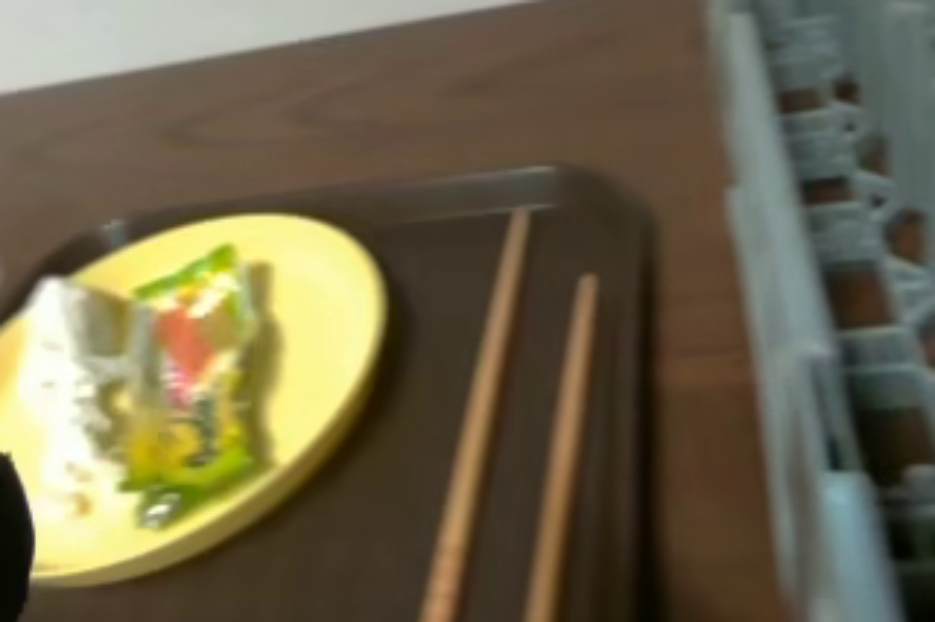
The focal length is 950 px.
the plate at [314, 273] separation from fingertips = 31.5 cm
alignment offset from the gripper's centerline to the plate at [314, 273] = left: 7.1 cm / down: 13.0 cm
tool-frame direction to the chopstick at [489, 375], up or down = down
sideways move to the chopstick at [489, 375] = right: 0.3 cm
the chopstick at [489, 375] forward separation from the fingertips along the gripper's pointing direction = 20.7 cm
